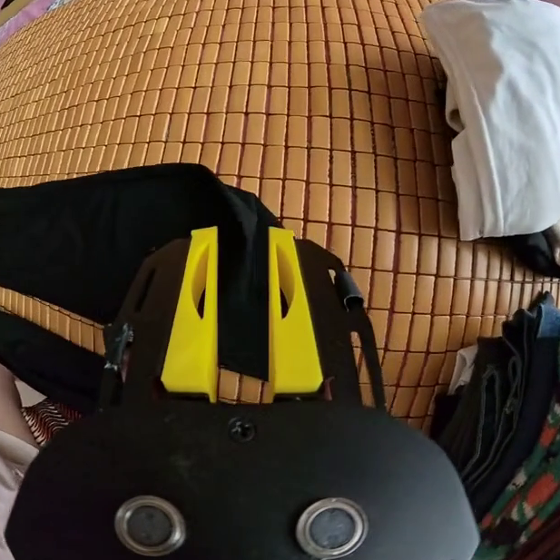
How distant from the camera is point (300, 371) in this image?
67 mm

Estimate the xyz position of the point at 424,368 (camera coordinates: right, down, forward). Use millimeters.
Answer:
(139, 88, 223)

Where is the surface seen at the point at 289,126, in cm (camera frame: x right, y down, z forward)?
(1.3, -14.3, 21.1)

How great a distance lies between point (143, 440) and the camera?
1.75 inches

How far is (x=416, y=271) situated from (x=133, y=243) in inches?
10.74

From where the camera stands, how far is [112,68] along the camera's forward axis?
8.24 inches

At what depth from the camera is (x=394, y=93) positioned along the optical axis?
0.20 metres

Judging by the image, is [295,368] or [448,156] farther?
[448,156]

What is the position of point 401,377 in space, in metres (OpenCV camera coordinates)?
(0.116, 0.095, 0.224)

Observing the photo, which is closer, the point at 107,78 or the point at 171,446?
the point at 171,446

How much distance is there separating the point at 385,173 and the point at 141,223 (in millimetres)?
242

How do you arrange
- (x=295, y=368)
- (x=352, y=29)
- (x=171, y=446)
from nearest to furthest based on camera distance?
(x=171, y=446), (x=295, y=368), (x=352, y=29)

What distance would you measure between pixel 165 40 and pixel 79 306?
35.1 cm

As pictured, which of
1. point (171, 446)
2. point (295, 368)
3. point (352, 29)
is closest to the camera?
point (171, 446)

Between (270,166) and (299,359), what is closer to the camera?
(299,359)

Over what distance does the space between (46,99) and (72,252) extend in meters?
0.28

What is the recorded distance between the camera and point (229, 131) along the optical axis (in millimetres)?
214

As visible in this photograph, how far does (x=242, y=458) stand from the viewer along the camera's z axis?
1.80 inches

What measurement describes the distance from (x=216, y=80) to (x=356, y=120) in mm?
155

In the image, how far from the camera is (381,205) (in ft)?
0.70

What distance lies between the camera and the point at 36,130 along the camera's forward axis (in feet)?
0.73

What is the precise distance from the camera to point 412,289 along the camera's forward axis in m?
0.22

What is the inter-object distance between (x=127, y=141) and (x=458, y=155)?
323mm
